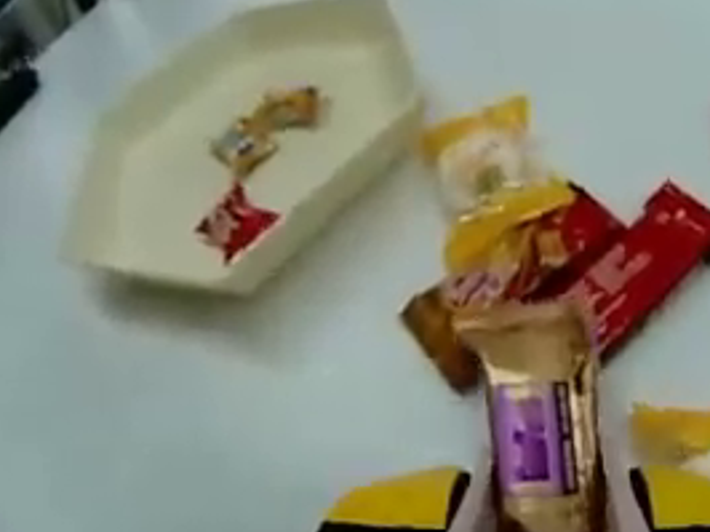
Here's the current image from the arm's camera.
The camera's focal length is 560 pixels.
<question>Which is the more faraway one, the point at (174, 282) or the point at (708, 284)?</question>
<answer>The point at (174, 282) is farther.</answer>
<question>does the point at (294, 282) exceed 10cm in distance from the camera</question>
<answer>Yes.</answer>
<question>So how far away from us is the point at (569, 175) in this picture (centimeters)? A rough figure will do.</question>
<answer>It's 21cm away.</answer>
